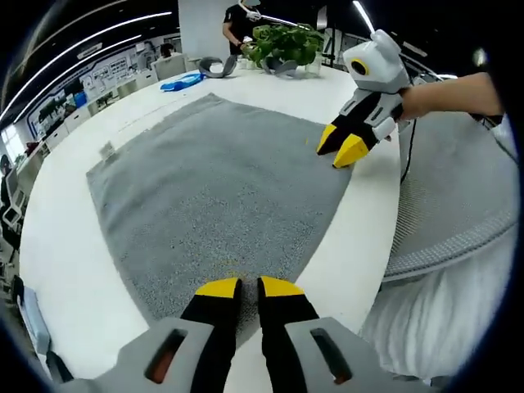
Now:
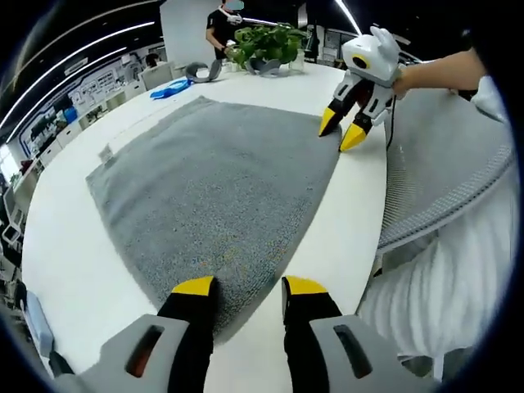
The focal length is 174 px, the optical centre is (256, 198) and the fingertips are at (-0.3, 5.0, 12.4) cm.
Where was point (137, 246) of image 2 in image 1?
[133, 258]
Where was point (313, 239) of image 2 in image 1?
[316, 269]
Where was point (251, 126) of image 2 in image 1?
[260, 132]
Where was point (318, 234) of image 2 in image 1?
[322, 263]
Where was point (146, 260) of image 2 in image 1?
[142, 276]
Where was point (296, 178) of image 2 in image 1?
[304, 197]
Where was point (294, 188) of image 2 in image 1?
[301, 210]
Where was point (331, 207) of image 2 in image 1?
[337, 233]
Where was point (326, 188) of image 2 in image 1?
[334, 214]
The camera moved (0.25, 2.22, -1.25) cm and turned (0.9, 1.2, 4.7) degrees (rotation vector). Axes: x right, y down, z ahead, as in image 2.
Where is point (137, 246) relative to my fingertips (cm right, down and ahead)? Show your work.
Match in image 1: (133, 258)
Lens distortion: too large to triangulate
Depth by eye ≈ 13.9 cm
Right of the camera ≈ -11.8 cm
Down from the camera ≈ 4.7 cm
Offset = (right, down, depth) − fingertips = (-11.8, 4.7, 13.9) − (-0.3, 5.0, 12.4) = (-11.5, -0.3, 1.5) cm
Between the fingers? no
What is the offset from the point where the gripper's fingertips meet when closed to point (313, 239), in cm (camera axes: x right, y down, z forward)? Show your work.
Match in image 1: (316, 269)
Lens distortion: too large to triangulate
Depth by eye ≈ 14.5 cm
Right of the camera ≈ 5.0 cm
Down from the camera ≈ 3.6 cm
Offset = (right, down, depth) − fingertips = (5.0, 3.6, 14.5) − (-0.3, 5.0, 12.4) = (5.3, -1.4, 2.1) cm
Between the fingers? no
